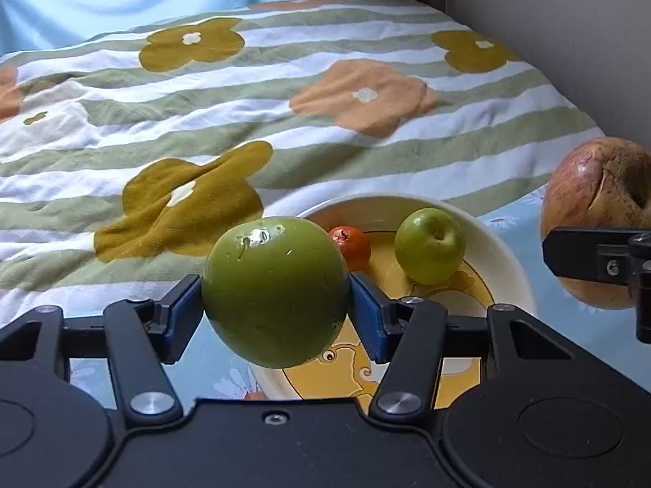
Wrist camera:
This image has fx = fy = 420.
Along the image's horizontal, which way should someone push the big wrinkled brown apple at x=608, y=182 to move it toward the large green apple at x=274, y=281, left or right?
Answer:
Left.
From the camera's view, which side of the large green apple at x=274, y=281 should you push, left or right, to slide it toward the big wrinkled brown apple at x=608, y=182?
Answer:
Left.
